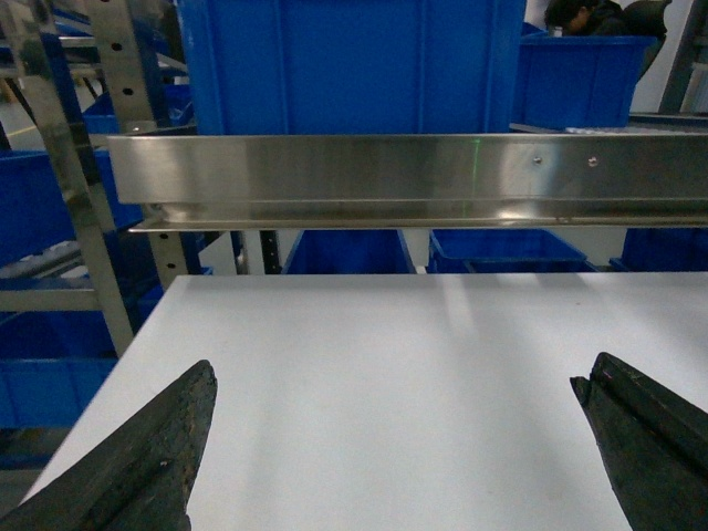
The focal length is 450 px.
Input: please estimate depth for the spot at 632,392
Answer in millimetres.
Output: 87 millimetres.
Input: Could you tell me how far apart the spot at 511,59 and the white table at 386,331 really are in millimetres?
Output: 297 millimetres.
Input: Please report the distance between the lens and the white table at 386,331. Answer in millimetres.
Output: 465 millimetres.
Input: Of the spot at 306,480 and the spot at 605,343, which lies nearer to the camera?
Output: The spot at 306,480.
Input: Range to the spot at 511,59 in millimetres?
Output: 436 millimetres.
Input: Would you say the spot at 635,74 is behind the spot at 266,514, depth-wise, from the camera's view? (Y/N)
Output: Y.
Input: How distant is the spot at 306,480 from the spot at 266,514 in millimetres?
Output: 36 millimetres.
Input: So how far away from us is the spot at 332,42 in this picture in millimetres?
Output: 422 millimetres.
